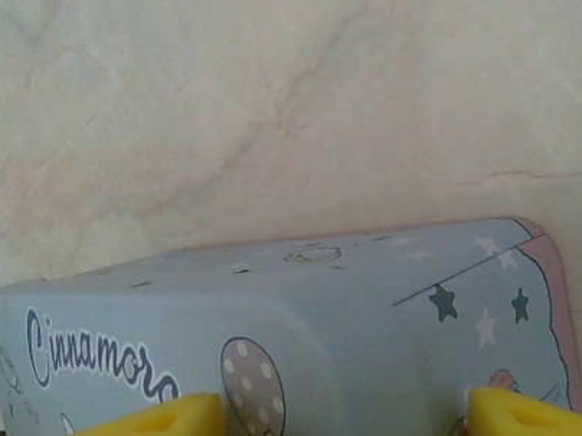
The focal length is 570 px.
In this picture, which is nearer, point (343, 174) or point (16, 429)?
point (343, 174)

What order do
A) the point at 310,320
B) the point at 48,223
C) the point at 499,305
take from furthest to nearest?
the point at 48,223, the point at 499,305, the point at 310,320

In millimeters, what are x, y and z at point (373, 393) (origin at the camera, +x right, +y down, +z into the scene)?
(12, 25, 80)

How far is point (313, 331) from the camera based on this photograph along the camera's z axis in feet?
0.27

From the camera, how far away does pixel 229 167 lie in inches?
8.26

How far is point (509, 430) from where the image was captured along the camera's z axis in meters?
0.07

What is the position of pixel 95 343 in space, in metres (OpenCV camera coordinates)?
(-0.044, 0.028, 0.132)

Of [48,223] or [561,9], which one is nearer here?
[561,9]

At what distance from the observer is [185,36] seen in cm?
21.6

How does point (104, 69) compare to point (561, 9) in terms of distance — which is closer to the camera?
point (561, 9)

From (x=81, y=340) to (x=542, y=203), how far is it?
0.369 ft

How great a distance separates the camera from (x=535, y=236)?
12.1 centimetres

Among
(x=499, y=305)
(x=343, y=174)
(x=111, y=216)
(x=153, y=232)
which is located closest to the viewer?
(x=499, y=305)

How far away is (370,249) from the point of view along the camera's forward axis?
12.1 centimetres

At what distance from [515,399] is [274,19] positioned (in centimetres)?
13.7

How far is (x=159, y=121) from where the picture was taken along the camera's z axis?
24.0 centimetres

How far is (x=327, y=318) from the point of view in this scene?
0.273 feet

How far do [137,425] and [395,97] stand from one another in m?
0.10

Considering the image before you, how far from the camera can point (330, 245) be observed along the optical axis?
0.461 feet

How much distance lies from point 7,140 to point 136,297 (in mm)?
315

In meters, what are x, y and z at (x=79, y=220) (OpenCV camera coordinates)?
(-0.115, 0.001, 0.319)

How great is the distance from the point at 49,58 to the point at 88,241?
10.0 cm

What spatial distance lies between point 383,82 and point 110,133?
0.17 m
